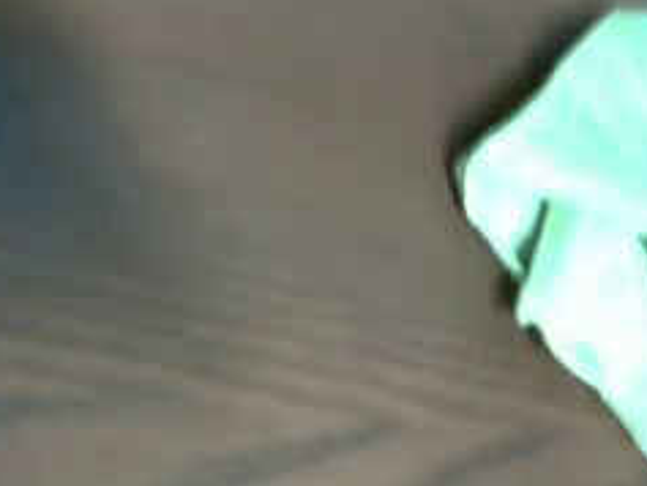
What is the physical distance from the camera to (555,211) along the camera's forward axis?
36.1 cm

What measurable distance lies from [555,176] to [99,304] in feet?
0.619

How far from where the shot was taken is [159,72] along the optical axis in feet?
0.913

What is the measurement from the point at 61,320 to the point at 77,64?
0.077 metres

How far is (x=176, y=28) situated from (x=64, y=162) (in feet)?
0.203

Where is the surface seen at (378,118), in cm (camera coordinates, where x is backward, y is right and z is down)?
(-33.5, 1.8, -4.4)

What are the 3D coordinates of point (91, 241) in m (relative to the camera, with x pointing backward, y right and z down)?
(-0.253, -0.068, -0.001)

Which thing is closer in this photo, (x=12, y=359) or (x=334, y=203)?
(x=12, y=359)

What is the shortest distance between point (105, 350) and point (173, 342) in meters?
0.023

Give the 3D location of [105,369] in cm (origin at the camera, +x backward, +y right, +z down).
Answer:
(-24.8, -6.3, 3.6)

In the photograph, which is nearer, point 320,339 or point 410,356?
point 320,339

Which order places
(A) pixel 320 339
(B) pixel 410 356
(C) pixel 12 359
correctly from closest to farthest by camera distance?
(C) pixel 12 359, (A) pixel 320 339, (B) pixel 410 356

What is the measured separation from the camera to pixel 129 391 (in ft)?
0.826

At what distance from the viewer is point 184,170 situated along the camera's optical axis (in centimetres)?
27.8

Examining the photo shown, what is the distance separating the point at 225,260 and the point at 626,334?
0.645ft

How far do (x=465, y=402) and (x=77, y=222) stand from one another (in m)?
0.164

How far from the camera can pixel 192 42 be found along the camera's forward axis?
0.288 m

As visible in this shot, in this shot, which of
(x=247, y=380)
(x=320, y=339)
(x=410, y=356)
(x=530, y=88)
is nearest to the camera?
(x=247, y=380)

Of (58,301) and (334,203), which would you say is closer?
(58,301)

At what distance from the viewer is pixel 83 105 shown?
0.850ft

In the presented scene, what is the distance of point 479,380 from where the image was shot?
1.130 ft

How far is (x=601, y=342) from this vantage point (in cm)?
38.5

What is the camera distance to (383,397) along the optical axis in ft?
1.028
